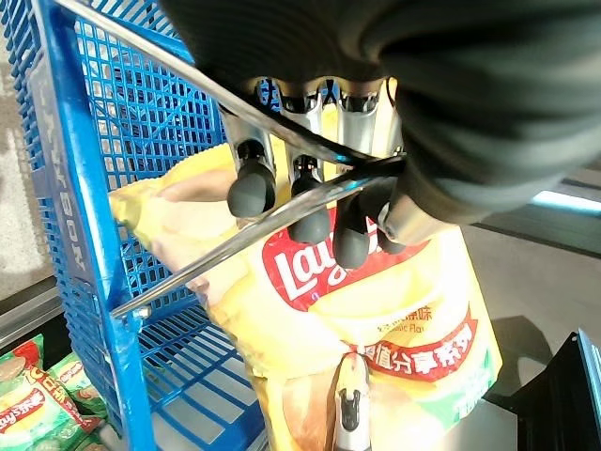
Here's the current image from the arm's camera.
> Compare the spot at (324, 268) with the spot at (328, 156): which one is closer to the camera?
The spot at (328, 156) is nearer.
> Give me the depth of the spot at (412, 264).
18.7 centimeters from the camera.
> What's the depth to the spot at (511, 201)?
6.7 centimeters or so.
